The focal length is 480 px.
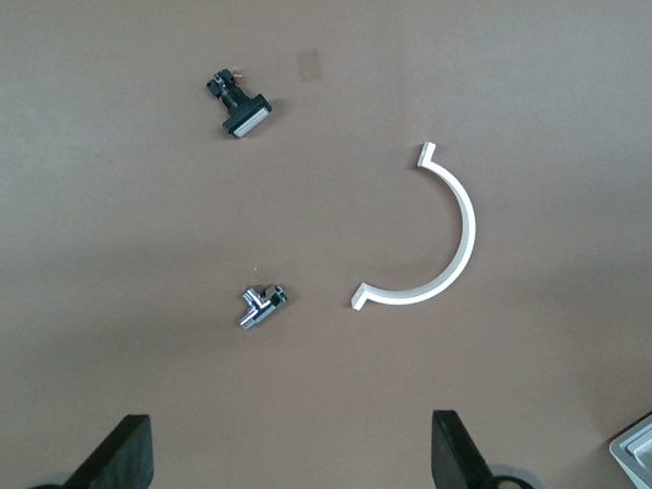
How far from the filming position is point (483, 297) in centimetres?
54.0

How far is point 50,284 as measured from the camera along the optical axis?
0.528m

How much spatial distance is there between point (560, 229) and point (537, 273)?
0.055m

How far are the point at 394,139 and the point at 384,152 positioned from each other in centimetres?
1.7

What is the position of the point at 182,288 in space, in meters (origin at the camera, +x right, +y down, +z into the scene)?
(-0.161, 0.049, 0.532)

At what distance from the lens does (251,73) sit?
1.615 feet

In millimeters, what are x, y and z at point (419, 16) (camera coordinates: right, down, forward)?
(96, -234, 486)

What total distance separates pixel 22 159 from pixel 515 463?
0.666 metres

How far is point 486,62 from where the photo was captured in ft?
1.622

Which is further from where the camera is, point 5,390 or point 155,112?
point 5,390

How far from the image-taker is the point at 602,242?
0.531 m

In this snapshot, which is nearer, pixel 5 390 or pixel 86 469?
pixel 86 469

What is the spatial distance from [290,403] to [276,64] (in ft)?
1.245

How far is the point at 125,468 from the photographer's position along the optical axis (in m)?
0.130

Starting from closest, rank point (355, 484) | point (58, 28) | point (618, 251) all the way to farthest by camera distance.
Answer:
point (58, 28)
point (618, 251)
point (355, 484)

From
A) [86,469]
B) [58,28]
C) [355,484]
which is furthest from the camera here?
[355,484]

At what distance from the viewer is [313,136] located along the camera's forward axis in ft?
1.657

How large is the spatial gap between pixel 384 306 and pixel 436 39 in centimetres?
29.0

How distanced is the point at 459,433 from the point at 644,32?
0.538m

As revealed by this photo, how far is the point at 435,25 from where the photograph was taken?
0.487 metres

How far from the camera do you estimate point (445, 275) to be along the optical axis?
523mm

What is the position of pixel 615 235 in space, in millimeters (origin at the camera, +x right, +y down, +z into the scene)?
(324, -10, 529)

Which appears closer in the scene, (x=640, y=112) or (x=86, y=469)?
(x=86, y=469)
